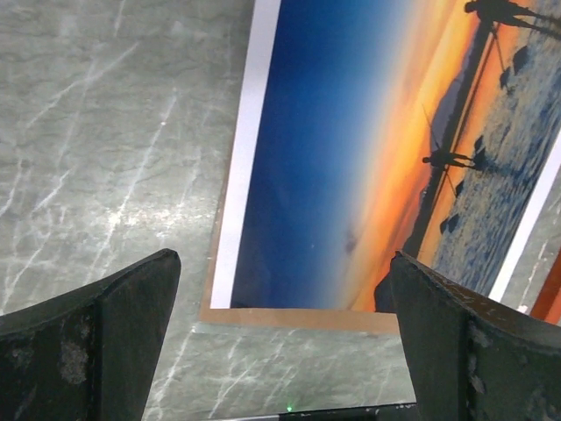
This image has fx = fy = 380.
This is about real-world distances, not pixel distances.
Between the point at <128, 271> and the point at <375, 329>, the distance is 0.32 m.
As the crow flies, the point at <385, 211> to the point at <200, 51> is 0.19 m.
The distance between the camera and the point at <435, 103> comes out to 0.30 m.
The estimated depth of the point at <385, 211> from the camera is 0.33 m.
